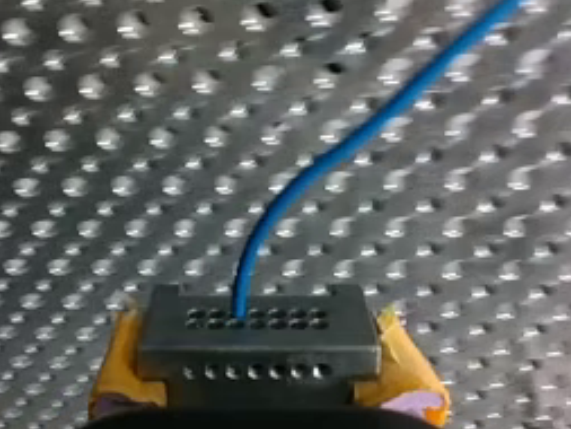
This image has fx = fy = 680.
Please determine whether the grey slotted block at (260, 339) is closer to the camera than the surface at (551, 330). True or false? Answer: true
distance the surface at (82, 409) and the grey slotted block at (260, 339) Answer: That's roughly 25.1 centimeters.
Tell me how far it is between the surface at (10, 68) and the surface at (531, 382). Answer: They're about 23.6 centimeters apart.
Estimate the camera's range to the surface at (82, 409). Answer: 33.8 centimeters or so.
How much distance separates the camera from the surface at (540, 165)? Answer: The depth is 22.8 centimeters.
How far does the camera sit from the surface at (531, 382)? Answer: The camera is 28.7 centimeters from the surface at (531, 382).
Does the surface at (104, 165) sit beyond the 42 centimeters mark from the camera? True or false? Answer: false
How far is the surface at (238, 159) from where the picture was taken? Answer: Estimated at 23.9 centimeters.
